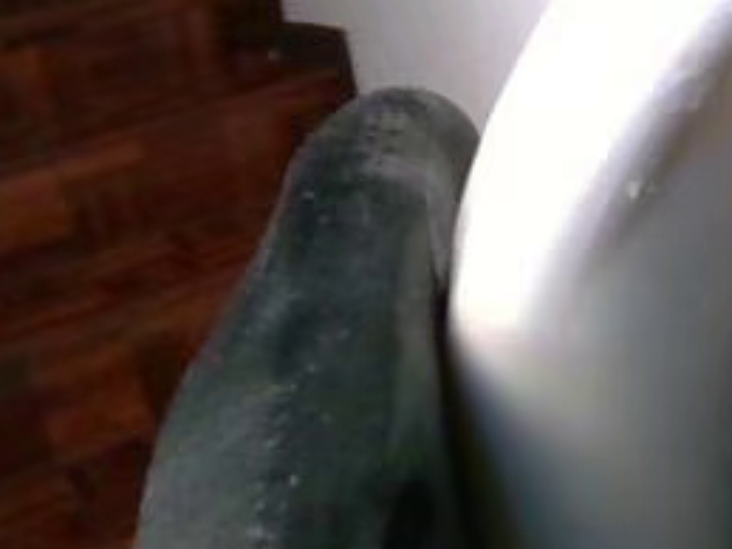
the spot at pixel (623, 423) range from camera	0.064 meters
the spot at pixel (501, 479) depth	0.068 meters
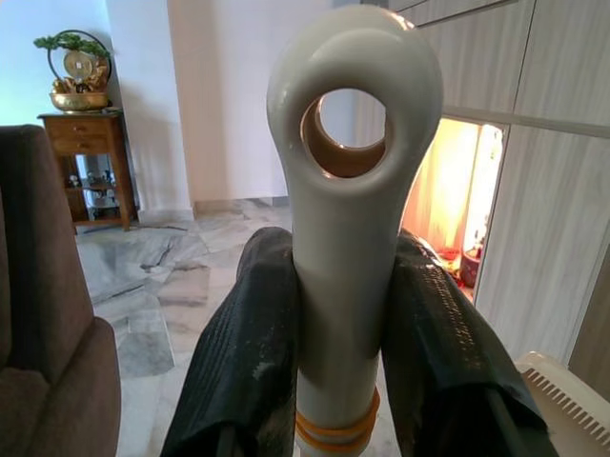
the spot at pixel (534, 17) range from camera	0.996 meters
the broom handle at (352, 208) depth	0.065 meters
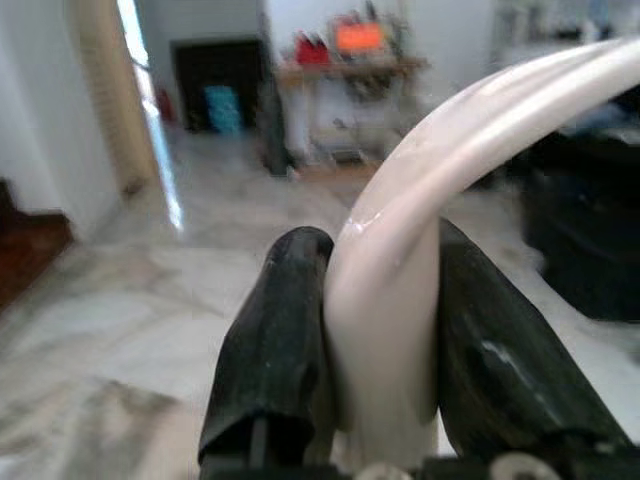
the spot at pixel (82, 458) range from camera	0.891 meters
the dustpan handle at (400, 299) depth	0.062 meters
